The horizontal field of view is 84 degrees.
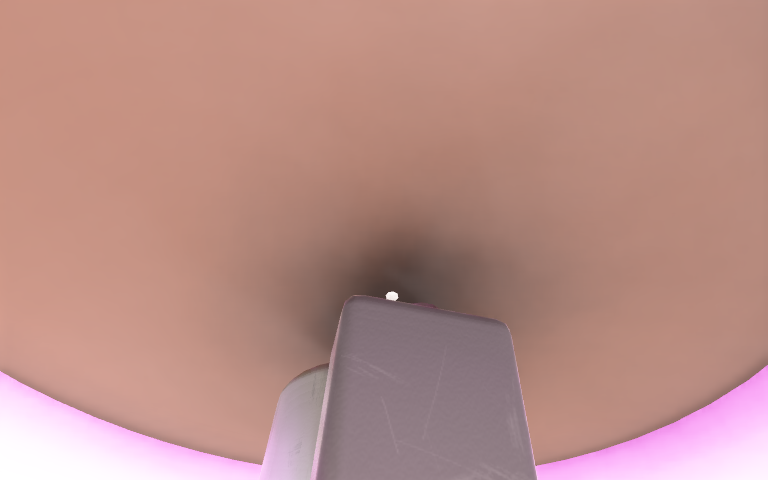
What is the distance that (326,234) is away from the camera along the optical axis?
0.325ft

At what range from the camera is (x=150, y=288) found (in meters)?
0.118

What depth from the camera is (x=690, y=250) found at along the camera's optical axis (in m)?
0.095

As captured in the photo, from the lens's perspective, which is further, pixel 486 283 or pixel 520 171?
pixel 486 283

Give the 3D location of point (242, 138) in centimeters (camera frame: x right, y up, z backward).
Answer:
(-2.7, 1.9, -8.2)

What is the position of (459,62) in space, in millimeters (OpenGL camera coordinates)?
(12, 29, -69)

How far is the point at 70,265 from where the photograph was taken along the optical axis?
0.113m

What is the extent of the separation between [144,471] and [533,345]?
0.184 meters

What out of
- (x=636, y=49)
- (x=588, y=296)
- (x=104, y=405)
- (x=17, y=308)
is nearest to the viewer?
(x=636, y=49)

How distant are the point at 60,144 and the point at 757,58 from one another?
12.4 centimetres

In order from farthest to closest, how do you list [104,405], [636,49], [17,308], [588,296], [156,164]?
[104,405] → [17,308] → [588,296] → [156,164] → [636,49]

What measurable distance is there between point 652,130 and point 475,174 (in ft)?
0.103

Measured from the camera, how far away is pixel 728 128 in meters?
0.074

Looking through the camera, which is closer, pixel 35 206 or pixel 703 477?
pixel 35 206

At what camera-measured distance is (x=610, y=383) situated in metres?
0.139

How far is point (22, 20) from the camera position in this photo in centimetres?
6.9

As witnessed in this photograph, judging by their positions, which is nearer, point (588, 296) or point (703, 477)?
point (588, 296)

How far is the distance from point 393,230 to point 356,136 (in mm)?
25

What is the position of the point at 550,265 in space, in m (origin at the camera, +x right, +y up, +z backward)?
(0.040, -0.006, -0.102)

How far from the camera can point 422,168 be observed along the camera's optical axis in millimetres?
84

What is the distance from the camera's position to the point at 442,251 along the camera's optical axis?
0.330 feet

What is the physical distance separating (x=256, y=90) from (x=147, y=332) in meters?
0.097

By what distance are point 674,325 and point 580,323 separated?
0.080 ft
